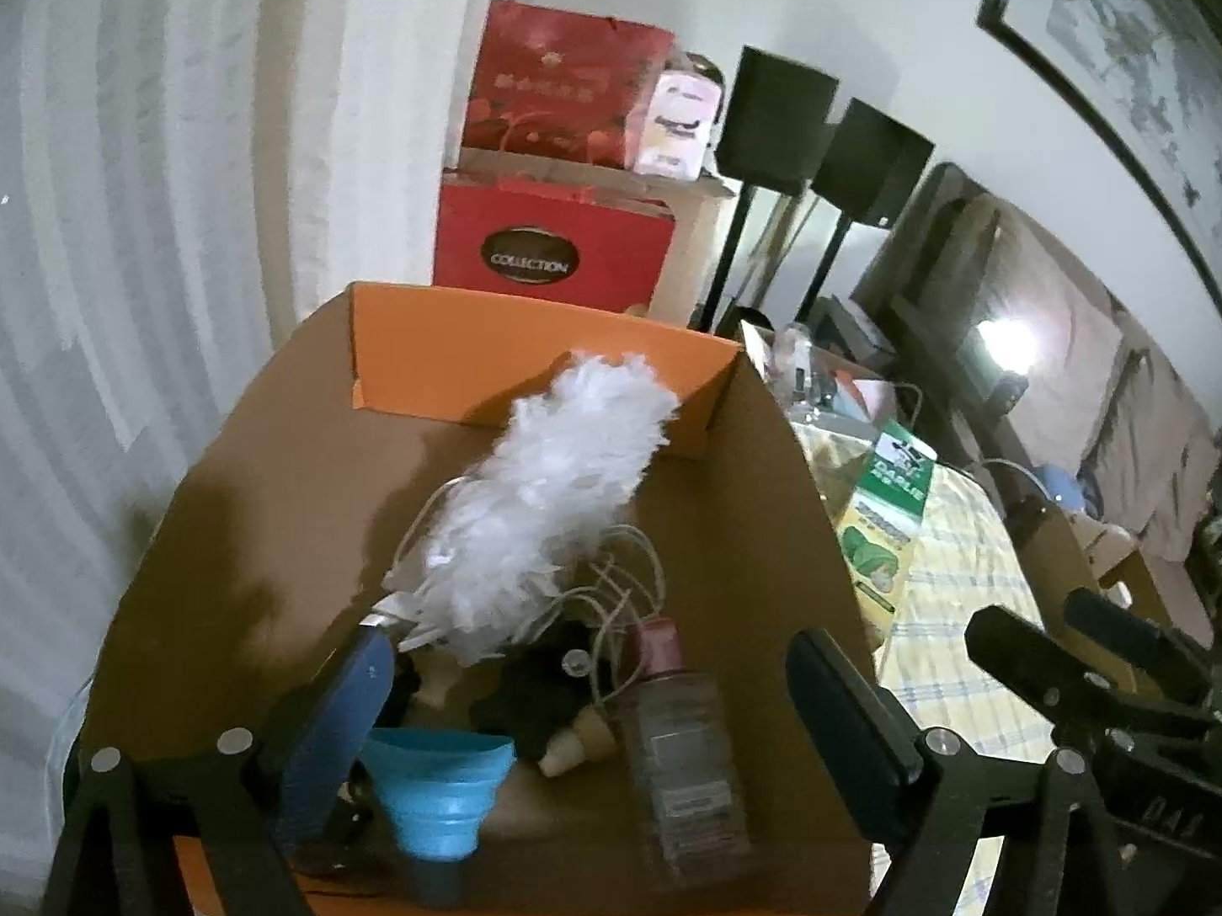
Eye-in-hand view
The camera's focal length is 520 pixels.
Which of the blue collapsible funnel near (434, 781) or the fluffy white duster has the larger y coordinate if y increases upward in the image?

the fluffy white duster

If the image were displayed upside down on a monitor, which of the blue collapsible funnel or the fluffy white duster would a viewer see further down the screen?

the fluffy white duster

